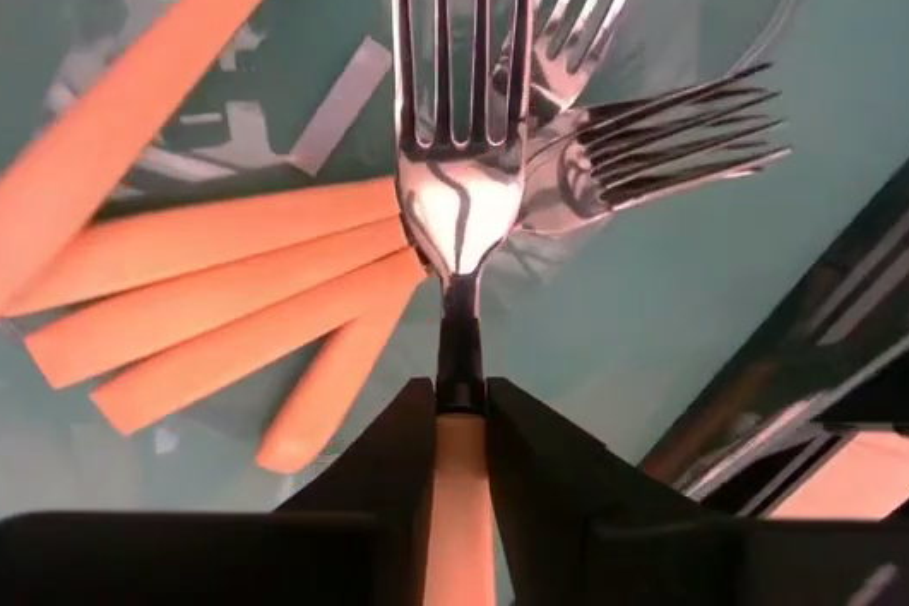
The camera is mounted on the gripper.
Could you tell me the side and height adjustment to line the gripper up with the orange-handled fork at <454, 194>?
Needs 0.00 meters to the left and 0.04 meters up to point at the orange-handled fork at <454, 194>.
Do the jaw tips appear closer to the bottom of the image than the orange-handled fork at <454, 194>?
Yes.
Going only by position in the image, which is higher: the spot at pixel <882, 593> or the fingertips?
In the image, the fingertips appear higher than the spot at pixel <882, 593>.
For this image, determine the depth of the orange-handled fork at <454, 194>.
Estimated at 0.10 meters.
